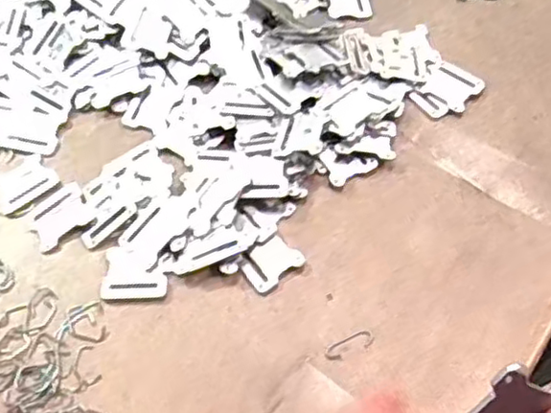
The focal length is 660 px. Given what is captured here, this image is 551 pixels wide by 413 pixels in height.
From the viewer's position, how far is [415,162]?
56.7cm

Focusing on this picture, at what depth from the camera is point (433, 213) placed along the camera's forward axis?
0.536 metres

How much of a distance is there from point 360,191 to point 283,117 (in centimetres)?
9.4

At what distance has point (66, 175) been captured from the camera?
58.5cm

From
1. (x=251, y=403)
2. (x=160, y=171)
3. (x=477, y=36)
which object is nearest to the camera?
(x=251, y=403)

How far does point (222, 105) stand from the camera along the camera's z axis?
59.2 cm

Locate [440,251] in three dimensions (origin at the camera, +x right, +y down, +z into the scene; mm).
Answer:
(130, 36, 517)

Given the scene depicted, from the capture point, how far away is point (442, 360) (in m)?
0.473

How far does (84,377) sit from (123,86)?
0.887ft

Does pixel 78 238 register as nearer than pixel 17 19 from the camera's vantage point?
Yes

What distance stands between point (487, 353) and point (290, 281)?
155 millimetres

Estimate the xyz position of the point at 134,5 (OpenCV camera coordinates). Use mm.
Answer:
(-133, -190, 643)

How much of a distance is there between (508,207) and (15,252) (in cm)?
40.3

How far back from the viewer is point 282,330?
497 millimetres

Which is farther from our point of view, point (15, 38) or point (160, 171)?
point (15, 38)

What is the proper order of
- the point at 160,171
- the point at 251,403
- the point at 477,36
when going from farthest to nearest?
the point at 477,36 → the point at 160,171 → the point at 251,403

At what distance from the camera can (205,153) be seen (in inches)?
22.68

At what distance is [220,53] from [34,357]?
12.29 inches

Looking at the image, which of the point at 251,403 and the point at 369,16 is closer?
the point at 251,403

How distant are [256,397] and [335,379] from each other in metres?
0.058

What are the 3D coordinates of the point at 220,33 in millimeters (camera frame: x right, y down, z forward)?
(-51, -163, 633)

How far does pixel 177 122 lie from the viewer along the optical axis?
0.598 m

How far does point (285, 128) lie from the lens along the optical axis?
1.866 ft
